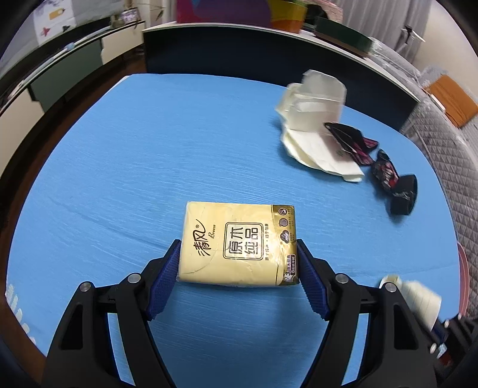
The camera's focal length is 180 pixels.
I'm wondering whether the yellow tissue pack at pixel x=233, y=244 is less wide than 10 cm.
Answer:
Yes.
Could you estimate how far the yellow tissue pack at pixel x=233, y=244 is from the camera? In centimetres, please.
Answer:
10.2
